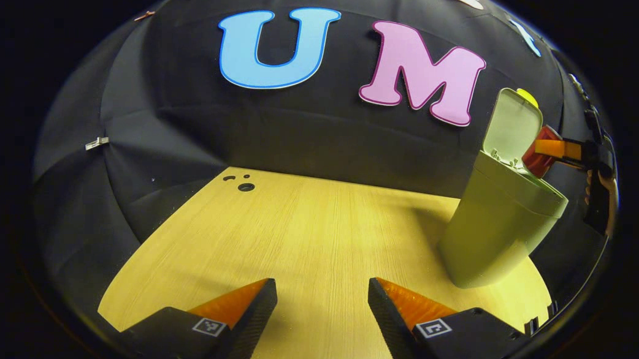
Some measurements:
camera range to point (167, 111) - 19.4 inches
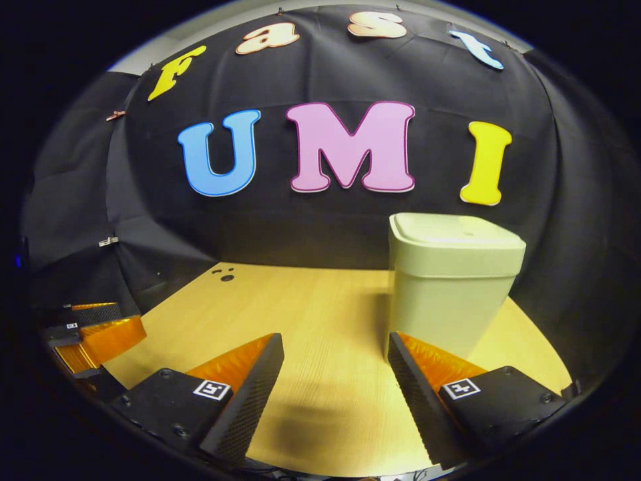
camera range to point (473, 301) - 9.0 inches
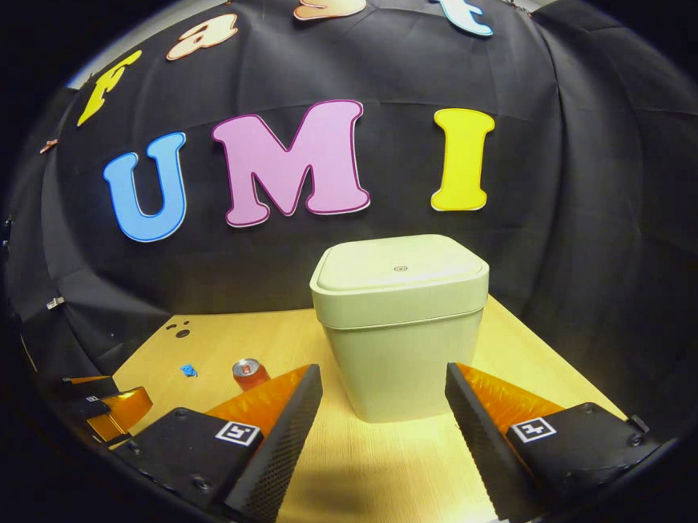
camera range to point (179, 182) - 19.9 inches
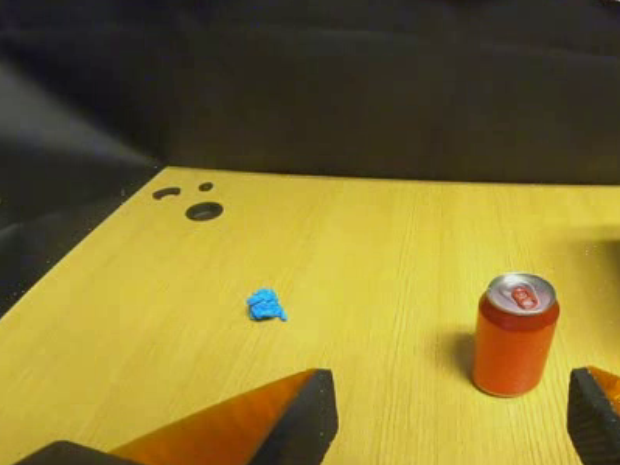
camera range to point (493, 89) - 22.4 inches
